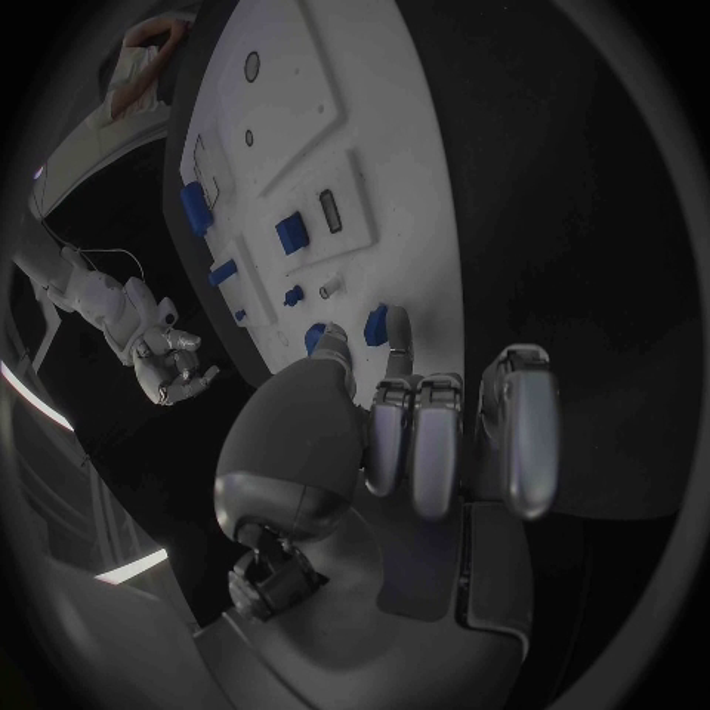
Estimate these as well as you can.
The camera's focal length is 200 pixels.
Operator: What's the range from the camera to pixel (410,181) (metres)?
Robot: 0.094
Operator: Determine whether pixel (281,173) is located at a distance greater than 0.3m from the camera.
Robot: No.
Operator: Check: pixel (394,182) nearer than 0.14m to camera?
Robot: Yes.
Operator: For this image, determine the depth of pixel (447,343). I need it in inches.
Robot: 5.5
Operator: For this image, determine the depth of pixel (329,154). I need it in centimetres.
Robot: 10.8
